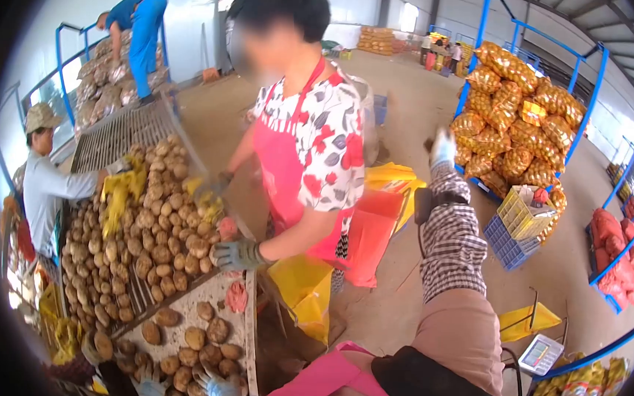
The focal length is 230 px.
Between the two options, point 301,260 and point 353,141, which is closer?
point 353,141

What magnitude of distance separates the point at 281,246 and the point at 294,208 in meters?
0.11

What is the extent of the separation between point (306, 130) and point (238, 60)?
0.23m

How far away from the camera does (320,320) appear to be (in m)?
1.04

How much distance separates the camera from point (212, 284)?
2.189ft

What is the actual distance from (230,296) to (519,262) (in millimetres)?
2289

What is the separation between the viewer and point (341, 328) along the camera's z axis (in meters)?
1.26

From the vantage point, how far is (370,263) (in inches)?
51.82

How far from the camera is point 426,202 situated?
1.280 ft

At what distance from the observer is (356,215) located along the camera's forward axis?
105.6 cm

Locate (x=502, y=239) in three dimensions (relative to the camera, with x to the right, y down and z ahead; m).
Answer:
(1.818, 0.435, 1.676)

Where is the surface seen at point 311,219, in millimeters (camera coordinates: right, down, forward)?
(-13, 50, 532)

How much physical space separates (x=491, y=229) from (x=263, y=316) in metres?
2.21

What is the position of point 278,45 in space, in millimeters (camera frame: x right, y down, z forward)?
(-86, -308, 381)

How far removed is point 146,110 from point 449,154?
7.197 feet

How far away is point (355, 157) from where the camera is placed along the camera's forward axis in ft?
1.59

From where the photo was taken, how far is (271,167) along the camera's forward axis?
586 millimetres

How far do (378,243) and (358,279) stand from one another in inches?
15.99

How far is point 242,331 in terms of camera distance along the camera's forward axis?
582 millimetres
